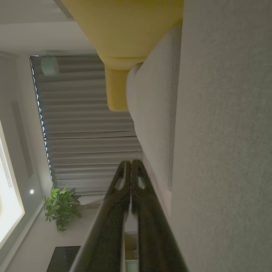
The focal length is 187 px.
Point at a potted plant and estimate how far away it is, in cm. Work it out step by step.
Location: (61, 206)
Edges: (60, 189), (64, 230)
Size in the image = sqrt((64 - 60)**2 + (230 - 189)**2) = 41 px
Real size ~ 74.5 cm
Depth = focal length * real size / size in the image = 187 * 74.5 / 41 = 339.8 cm
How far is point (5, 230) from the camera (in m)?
2.806
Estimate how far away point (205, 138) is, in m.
0.233
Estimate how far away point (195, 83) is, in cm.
26.2
